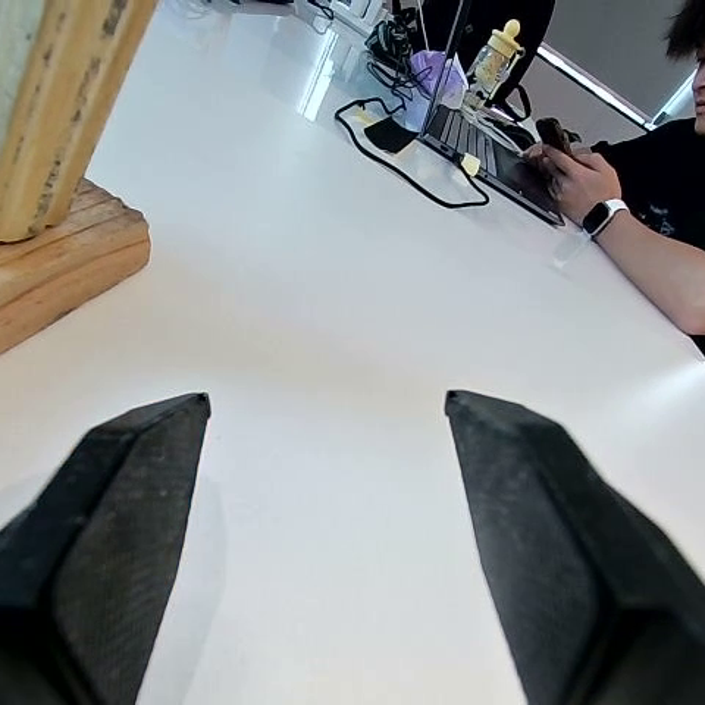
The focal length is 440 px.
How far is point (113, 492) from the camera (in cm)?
6.2
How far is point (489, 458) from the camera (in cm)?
7.9
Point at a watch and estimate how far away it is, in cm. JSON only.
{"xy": [602, 213], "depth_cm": 59.6}
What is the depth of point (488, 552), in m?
0.082
